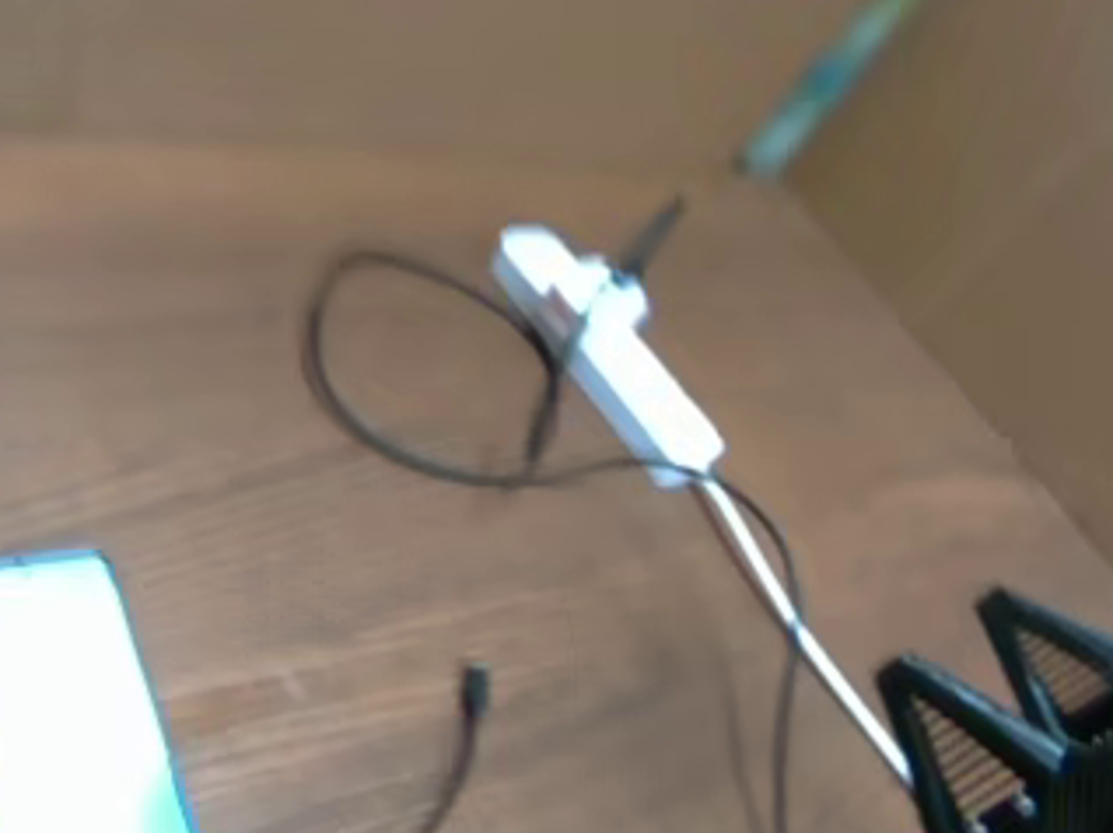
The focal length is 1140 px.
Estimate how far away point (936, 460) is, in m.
0.924
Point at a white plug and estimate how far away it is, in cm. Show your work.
Pixel: (565, 288)
Endpoints: (523, 226), (711, 466)
Size in pixels = sqrt((711 - 523)^2 + (466 - 226)^2) = 305 px
Real size: about 21.6 cm
Distance from the camera = focal length * real size / size in pixels = 1140 * 21.6 / 305 = 80.7 cm
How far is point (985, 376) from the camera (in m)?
1.009
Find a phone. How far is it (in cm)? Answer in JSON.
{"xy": [82, 799], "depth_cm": 43.8}
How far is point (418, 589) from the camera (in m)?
0.593
